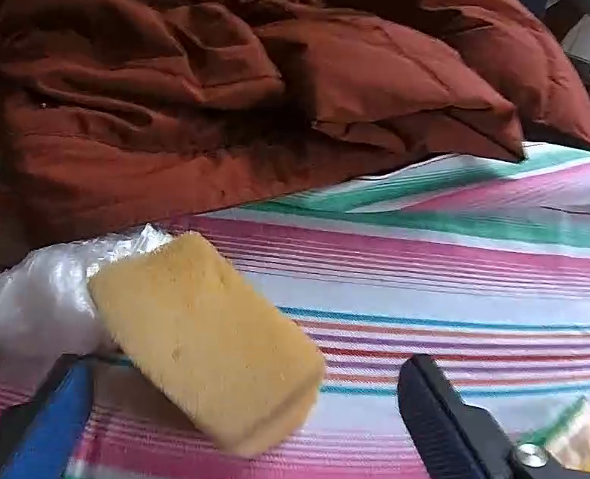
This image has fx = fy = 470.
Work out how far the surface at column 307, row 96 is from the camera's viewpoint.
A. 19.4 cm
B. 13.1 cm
A.
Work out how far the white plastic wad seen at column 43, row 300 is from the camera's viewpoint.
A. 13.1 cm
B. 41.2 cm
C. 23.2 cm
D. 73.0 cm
A.
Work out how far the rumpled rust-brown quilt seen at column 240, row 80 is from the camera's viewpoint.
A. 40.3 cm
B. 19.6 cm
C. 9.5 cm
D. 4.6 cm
B.
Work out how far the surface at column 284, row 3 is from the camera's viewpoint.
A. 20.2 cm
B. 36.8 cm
B.
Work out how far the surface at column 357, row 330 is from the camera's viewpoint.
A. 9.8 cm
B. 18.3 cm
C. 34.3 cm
B.
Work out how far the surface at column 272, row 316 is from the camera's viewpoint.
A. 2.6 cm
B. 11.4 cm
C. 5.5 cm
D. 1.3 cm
B.
